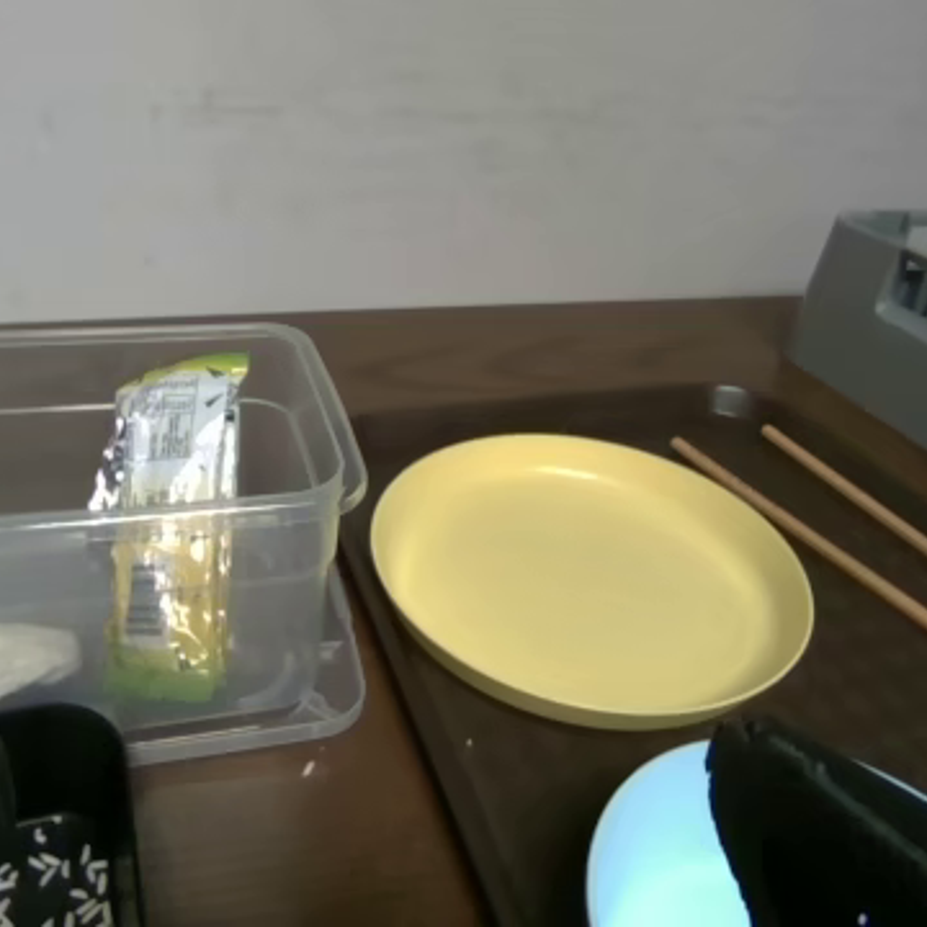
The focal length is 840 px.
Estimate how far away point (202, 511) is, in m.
0.24
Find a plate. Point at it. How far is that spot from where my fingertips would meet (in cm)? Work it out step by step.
Where the fingertips would meet: pixel (348, 761), depth: about 9.5 cm
Plate: pixel (598, 588), depth: about 36.4 cm
Forward = object depth - fingertip depth = 36.4 - 9.5 = 26.9 cm
Right of the fingertips: about 10.6 cm
Down from the fingertips: about 2.0 cm
Straight-line distance = sqrt(forward^2 + right^2 + down^2) = sqrt(26.9^2 + 10.6^2 + 2.0^2) = 29.0 cm
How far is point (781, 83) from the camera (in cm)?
60.0
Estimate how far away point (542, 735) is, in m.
0.30
